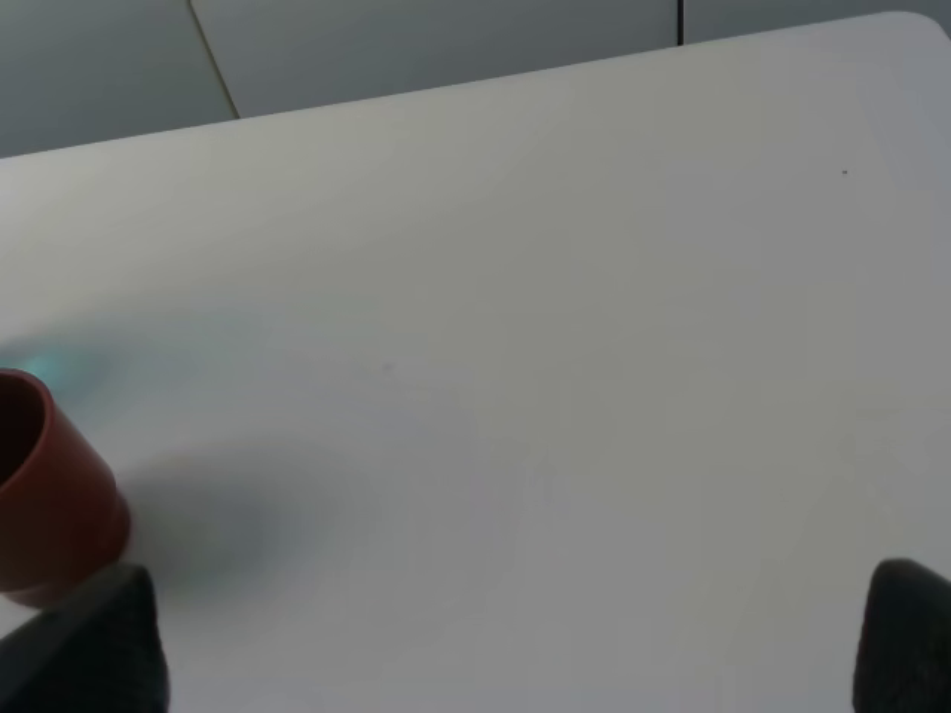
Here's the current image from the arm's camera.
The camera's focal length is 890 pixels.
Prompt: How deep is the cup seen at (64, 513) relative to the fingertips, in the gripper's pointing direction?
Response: ~215 mm

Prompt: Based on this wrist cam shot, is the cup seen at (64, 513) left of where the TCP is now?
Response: yep

